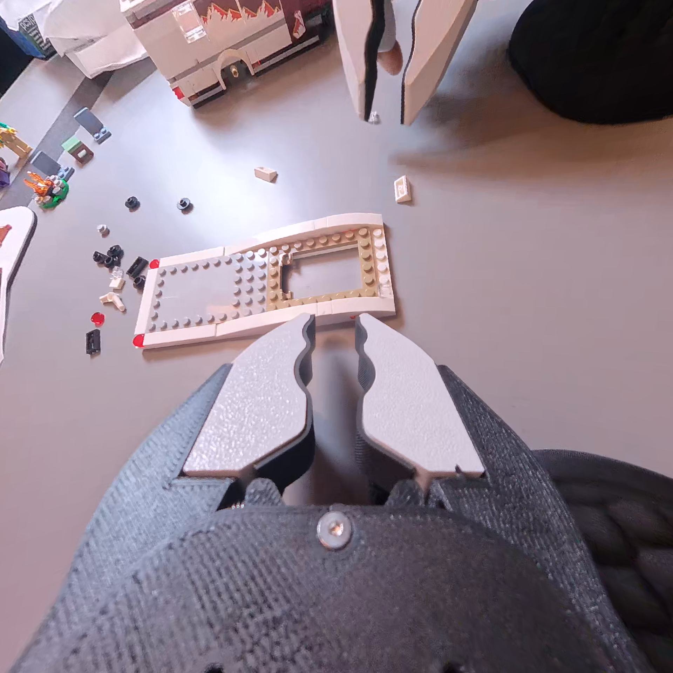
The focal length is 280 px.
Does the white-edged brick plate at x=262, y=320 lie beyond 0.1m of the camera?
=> Yes
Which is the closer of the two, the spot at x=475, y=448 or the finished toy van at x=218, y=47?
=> The spot at x=475, y=448, it seems.
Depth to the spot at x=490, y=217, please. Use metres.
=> Around 0.160m.
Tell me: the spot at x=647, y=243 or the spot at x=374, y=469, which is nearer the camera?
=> The spot at x=374, y=469 is closest.
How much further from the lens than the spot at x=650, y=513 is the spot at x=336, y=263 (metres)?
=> I'd say 0.082m.
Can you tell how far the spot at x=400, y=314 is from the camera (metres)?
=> Roughly 0.152m.
